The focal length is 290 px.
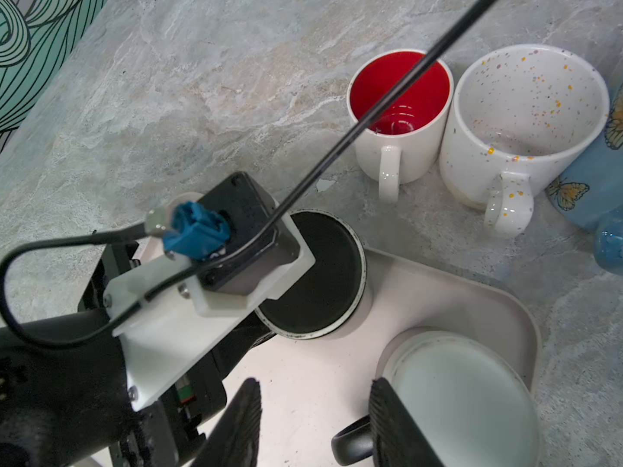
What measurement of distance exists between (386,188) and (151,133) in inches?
13.70

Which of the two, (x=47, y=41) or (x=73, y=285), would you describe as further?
(x=47, y=41)

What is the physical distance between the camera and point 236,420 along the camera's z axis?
0.235 ft

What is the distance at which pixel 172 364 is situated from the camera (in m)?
0.125

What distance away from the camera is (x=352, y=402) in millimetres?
243

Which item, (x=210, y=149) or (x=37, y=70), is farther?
(x=37, y=70)

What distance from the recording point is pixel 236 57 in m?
0.416

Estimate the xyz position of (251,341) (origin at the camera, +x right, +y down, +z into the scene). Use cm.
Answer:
(-3.7, 6.2, 18.1)

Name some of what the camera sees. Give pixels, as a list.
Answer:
- red-lined mug (399, 107)

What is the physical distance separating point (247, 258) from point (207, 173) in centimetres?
28.4

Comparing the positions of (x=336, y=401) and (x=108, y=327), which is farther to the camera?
(x=336, y=401)

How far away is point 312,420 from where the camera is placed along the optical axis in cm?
24.6

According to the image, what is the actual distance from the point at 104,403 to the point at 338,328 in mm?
115

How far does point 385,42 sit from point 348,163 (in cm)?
16.6

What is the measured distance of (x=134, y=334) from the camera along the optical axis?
0.128 m

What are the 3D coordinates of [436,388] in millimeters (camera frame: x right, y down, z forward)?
(62, 72, 146)

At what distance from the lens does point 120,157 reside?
40.9 centimetres

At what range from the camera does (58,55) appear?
1.818 feet
